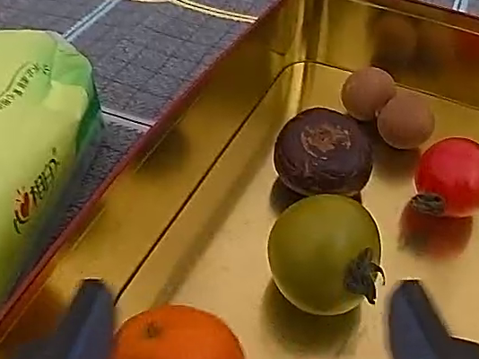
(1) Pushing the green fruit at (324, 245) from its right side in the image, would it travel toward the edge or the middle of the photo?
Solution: the middle
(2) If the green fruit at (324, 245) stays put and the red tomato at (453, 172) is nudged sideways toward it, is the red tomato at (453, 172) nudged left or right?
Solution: left
